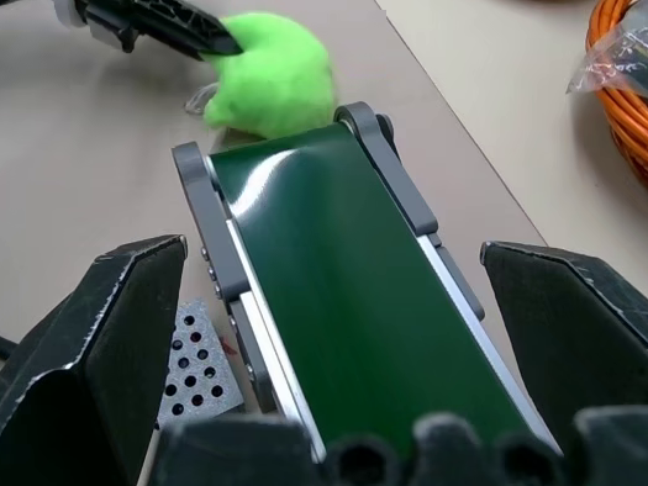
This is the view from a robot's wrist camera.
**Question:** What's the as-the-crow-flies distance from pixel <538, 136> to pixel <410, 40>? Measure in inches.
**Answer:** 5.2

**Question:** How much is the distance from pixel <9, 300> to pixel <368, 127>? Measure in inches.
**Answer:** 8.6

**Question:** Point to the dark green belt, then give the depth in inches. Don't guess: give absent if it isn't shown.
**Answer:** <344, 288>, 8.5 inches

